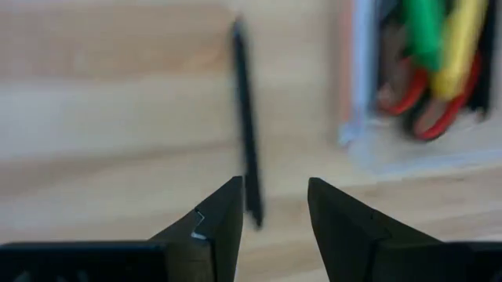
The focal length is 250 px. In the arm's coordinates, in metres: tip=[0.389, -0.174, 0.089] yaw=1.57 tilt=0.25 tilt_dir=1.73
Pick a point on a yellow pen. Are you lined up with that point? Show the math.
Yellow pen: pixel (466, 19)
Spot straight below the gripper: (241, 137)
Error right in the picture: about 0.143 m
Error up in the picture: about 0.078 m
Picture right, in the arm's axes = (cos(yaw), sin(yaw)) = (cos(1.57), sin(1.57)) = (0.001, 1.000)
Picture up, in the arm's axes = (-sin(yaw), cos(yaw)) = (-1.000, 0.001)
Move = error right * picture right + error up * picture up = 0.143 * (0.001, 1.000) + 0.078 * (-1.000, 0.001) = (-0.078, 0.143) m
Target = tip + move = (0.389, -0.174) + (-0.078, 0.143) = (0.311, -0.031) m
Distance to move = sqrt((-0.078)^2 + 0.143^2) = 0.163 m
Lined up (within 0.02 m)? 0.163 >= 0.02, so no
